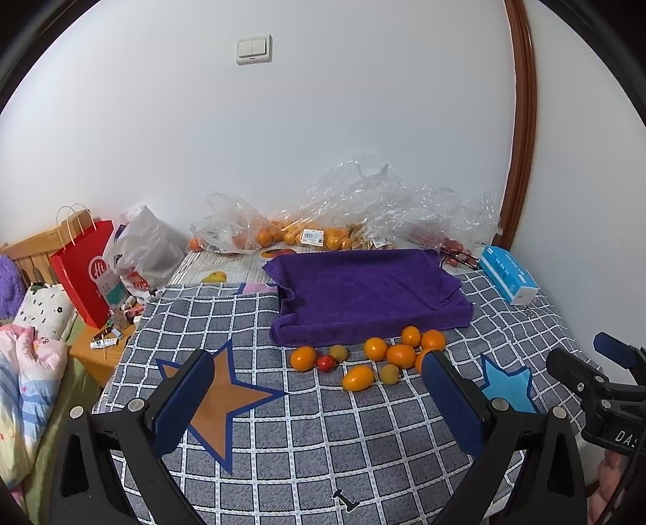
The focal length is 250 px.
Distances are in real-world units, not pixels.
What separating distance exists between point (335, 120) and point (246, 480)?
702 millimetres

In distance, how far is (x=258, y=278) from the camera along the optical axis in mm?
494

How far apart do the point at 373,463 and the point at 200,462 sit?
19.4 cm

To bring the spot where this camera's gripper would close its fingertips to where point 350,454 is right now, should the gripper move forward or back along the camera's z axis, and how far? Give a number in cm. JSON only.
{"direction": "forward", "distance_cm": 9.5}

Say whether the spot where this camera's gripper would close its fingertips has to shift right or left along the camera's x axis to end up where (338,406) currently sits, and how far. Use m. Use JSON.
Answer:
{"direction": "right", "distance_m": 0.024}

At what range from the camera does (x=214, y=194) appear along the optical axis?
0.449 m

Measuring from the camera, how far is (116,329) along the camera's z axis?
1.771 feet

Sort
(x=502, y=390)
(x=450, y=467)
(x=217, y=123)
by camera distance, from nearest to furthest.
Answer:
(x=450, y=467) < (x=502, y=390) < (x=217, y=123)

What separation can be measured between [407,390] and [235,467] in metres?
0.236

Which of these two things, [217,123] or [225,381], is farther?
[217,123]

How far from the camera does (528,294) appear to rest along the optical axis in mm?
405

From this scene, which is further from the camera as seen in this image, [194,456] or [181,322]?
[181,322]

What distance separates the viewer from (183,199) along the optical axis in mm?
609

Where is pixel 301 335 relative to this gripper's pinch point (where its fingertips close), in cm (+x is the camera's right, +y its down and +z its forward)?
(-2.5, 4.1, 21.2)

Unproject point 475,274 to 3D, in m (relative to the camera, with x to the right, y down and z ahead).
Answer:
(0.370, -0.016, 0.503)

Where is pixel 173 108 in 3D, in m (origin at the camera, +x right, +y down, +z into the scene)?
(-0.387, -0.459, 0.455)

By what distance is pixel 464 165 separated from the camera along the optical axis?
1.899ft

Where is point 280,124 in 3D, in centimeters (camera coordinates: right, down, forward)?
(-9.5, -38.7, 51.9)

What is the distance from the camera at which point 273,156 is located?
0.566 meters

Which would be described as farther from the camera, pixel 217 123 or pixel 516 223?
pixel 516 223

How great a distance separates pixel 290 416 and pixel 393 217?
1.551ft

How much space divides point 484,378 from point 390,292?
23.7 cm

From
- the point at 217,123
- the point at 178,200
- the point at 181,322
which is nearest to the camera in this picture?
the point at 181,322

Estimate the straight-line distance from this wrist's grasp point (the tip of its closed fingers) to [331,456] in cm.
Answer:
18.2

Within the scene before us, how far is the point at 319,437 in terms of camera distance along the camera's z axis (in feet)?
0.791

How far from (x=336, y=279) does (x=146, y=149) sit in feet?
2.120

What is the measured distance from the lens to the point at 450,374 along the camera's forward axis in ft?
0.269
